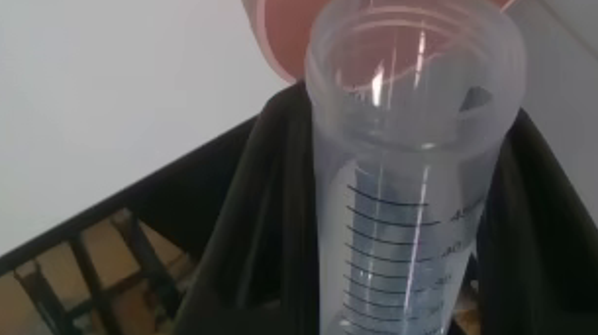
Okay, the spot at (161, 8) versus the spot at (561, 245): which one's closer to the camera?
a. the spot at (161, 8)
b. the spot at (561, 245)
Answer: b
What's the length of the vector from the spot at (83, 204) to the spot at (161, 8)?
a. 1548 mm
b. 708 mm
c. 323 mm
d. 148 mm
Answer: d
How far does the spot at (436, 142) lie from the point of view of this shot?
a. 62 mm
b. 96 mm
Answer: b
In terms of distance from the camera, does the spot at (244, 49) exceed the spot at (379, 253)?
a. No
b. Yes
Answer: b
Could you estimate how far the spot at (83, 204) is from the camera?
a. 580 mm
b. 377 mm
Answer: b
